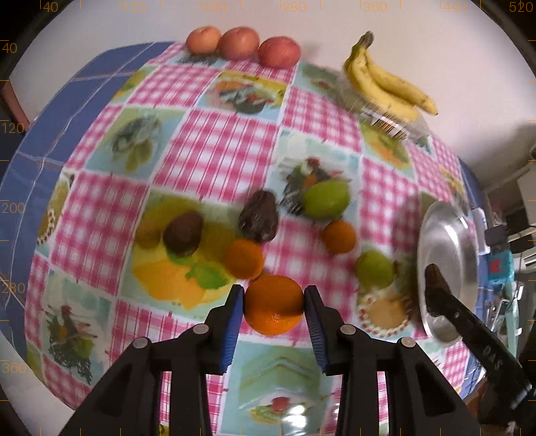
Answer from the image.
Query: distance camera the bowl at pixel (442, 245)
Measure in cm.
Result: 27.4
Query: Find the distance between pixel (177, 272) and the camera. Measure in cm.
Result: 18.2
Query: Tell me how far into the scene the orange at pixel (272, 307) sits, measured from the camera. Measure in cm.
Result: 11.1
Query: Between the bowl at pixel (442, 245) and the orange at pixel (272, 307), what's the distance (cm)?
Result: 34.6
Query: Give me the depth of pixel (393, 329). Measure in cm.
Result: 21.5
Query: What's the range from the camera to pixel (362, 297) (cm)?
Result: 21.7
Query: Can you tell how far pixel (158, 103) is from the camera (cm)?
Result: 22.3
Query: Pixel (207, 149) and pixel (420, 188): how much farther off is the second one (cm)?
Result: 6.0
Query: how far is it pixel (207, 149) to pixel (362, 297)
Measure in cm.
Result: 25.4
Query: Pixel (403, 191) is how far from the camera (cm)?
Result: 27.0
